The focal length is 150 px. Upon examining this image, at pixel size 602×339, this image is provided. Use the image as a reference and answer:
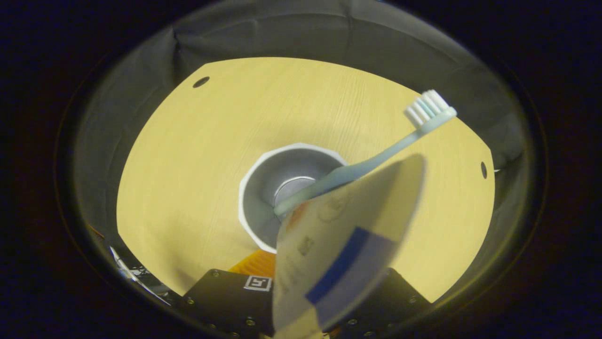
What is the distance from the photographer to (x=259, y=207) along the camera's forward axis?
0.109 meters

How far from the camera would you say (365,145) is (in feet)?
0.649

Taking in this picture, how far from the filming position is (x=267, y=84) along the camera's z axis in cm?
23.0

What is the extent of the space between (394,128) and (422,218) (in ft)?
0.556

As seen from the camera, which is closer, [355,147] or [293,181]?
[293,181]

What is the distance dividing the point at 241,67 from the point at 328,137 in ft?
0.979

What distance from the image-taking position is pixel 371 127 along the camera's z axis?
206mm

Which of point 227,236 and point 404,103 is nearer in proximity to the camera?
point 227,236

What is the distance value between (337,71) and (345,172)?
11.55 inches

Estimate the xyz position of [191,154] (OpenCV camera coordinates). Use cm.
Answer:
(-18.0, -3.5, 19.7)

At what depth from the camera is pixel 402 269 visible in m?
0.146

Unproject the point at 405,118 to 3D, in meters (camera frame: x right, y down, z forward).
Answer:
(0.191, -0.115, 0.212)

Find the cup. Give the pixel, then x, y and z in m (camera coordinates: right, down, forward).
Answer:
(282, 188), at (-0.019, 0.018, 0.155)

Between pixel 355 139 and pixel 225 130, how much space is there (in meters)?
0.197

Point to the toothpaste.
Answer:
[338, 245]

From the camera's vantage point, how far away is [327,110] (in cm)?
21.3

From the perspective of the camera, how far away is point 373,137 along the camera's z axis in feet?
0.660

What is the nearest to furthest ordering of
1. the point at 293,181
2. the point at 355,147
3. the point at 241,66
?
1. the point at 293,181
2. the point at 355,147
3. the point at 241,66

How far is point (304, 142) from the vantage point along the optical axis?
0.653ft

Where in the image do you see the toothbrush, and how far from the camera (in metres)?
[362, 169], 0.083 metres
